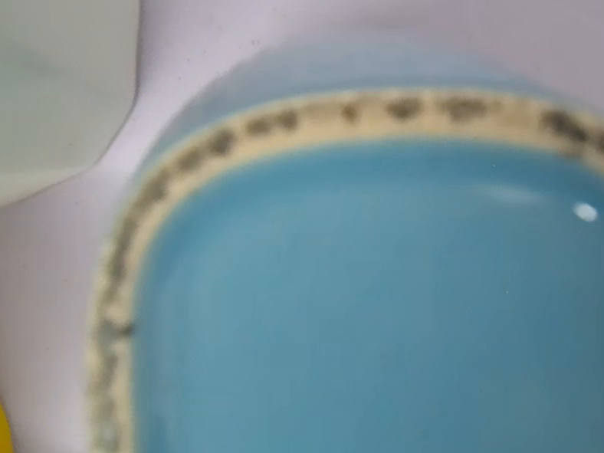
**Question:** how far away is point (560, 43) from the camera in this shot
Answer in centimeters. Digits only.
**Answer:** 13.3

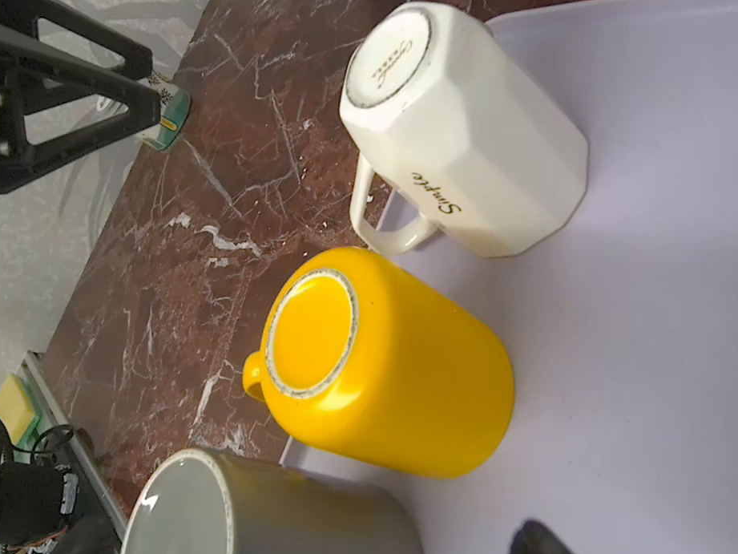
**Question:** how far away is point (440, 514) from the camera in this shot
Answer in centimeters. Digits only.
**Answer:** 27.2

